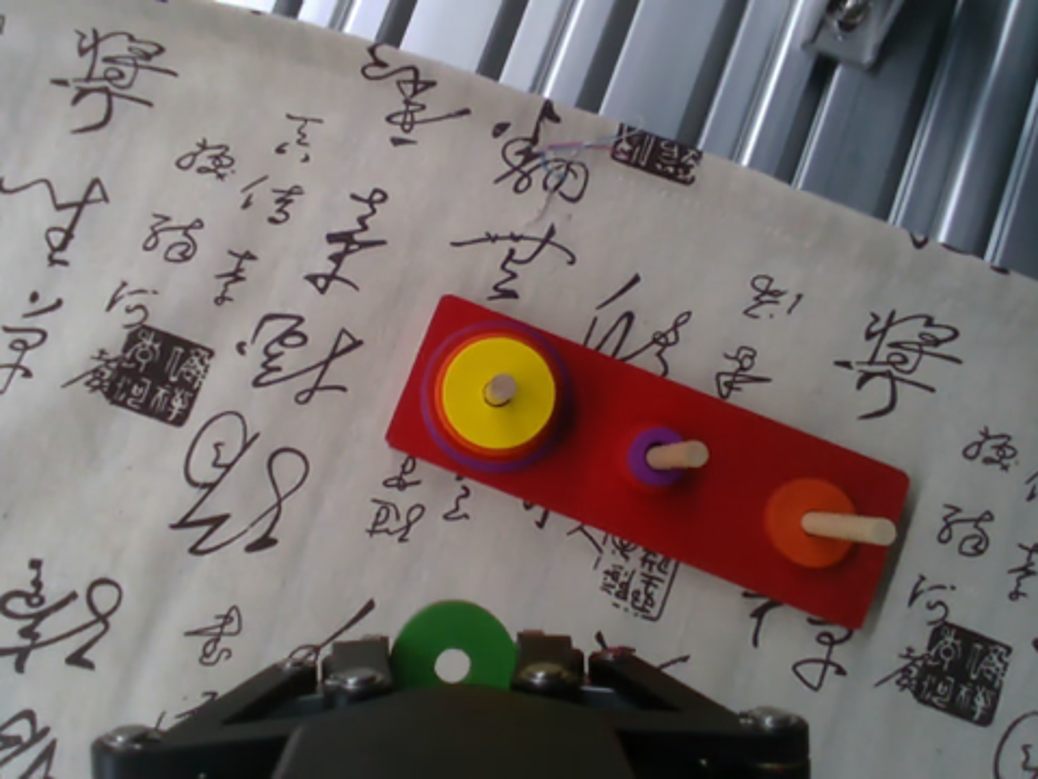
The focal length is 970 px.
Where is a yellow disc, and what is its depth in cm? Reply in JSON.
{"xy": [498, 429], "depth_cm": 31.4}
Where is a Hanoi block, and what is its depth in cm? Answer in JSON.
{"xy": [546, 431], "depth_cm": 31.8}
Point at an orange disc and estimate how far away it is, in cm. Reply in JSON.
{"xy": [805, 496], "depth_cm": 33.7}
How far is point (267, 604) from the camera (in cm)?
34.3
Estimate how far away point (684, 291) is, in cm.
36.1
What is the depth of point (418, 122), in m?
0.355
